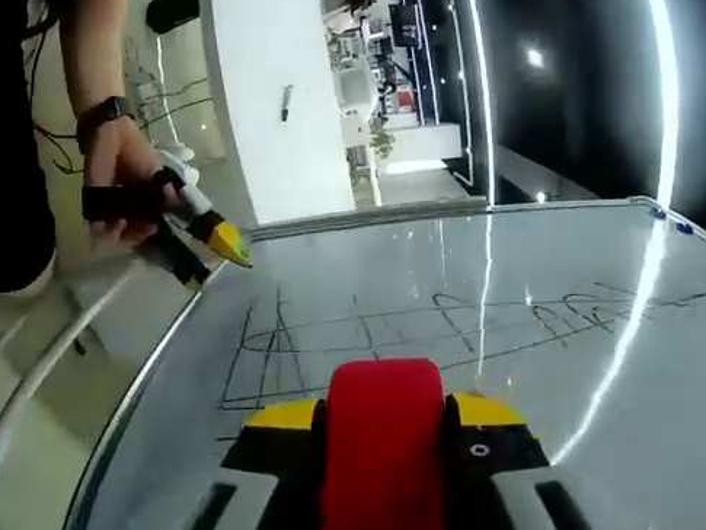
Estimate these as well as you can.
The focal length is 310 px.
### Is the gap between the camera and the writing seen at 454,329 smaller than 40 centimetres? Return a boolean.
true

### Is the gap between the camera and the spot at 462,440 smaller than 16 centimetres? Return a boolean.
true

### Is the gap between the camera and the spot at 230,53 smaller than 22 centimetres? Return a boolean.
false

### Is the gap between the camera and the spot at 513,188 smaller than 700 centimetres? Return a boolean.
true

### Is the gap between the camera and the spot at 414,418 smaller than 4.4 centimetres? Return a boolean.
false

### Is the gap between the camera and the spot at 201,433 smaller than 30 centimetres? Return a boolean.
true

